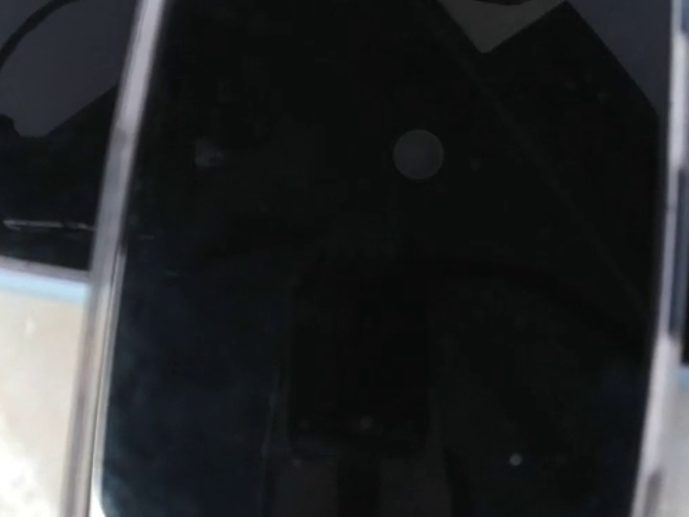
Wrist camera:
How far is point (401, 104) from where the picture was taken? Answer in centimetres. 8.9 centimetres
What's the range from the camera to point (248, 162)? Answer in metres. 0.088 metres
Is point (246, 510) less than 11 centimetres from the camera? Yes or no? Yes
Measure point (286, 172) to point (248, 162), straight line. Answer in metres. 0.005 metres
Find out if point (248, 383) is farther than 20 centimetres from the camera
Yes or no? No
